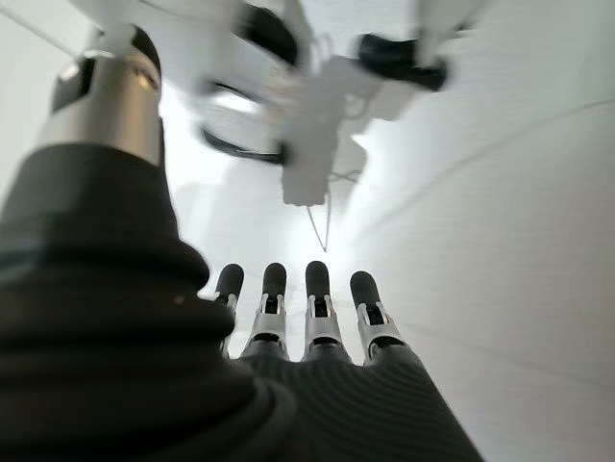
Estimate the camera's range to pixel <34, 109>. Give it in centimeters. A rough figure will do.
roughly 49 cm
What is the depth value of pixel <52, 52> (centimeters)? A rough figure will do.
roughly 49 cm
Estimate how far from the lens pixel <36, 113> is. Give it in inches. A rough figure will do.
roughly 19 in
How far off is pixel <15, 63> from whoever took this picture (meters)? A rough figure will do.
roughly 0.44 m
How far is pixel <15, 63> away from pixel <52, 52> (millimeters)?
roughly 64 mm
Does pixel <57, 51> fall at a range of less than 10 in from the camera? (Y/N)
N
